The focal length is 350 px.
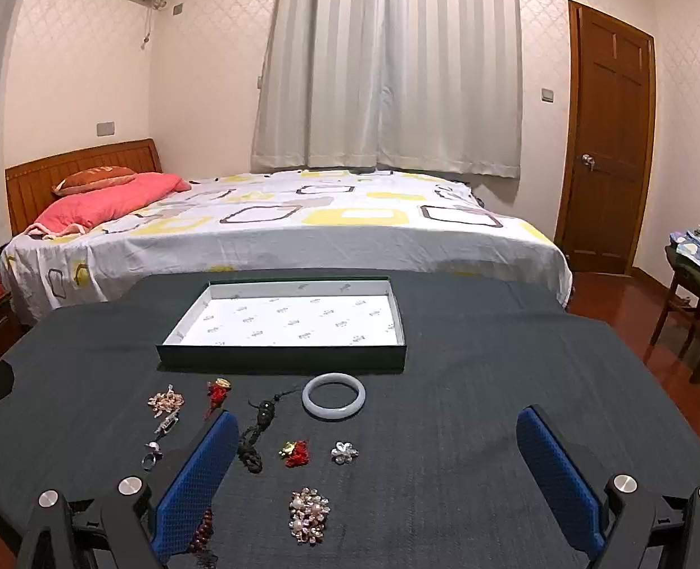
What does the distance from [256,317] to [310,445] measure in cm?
26.7

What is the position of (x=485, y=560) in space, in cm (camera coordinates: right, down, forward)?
(9.6, 20.1, 17.7)

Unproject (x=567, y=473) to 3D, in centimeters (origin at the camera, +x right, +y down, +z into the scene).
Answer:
(5.3, 4.5, 6.2)

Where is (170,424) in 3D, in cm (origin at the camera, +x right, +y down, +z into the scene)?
(-19.7, 14.4, 31.2)

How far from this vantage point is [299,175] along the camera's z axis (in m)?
1.846

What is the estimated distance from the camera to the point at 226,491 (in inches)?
9.71

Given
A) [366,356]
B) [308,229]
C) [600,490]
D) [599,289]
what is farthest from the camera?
[599,289]

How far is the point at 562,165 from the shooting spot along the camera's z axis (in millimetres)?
1881

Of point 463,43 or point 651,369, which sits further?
point 463,43

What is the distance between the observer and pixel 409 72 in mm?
1718

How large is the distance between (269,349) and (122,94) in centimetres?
236.2

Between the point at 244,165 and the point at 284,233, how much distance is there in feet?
5.264

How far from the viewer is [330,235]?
2.489 feet

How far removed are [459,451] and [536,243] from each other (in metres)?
0.592

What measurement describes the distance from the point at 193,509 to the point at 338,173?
1.969m

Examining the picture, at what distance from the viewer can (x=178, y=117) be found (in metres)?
2.002

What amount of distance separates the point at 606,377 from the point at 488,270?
1.338ft

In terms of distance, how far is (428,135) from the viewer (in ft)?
6.062

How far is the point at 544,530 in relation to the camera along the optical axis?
0.189 m

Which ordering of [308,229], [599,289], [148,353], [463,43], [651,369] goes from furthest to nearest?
1. [599,289]
2. [463,43]
3. [651,369]
4. [308,229]
5. [148,353]

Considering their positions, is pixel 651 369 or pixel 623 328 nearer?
pixel 651 369

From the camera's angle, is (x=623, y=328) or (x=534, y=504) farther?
(x=623, y=328)

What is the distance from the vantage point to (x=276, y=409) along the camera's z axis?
0.346m
